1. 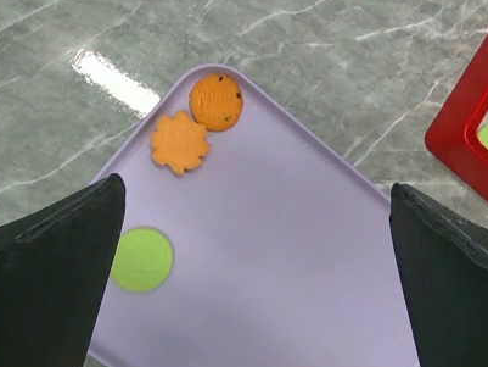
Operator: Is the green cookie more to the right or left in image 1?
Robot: left
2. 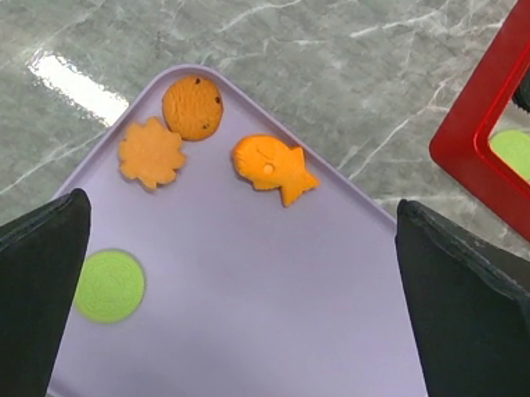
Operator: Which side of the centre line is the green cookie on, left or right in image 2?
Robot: left
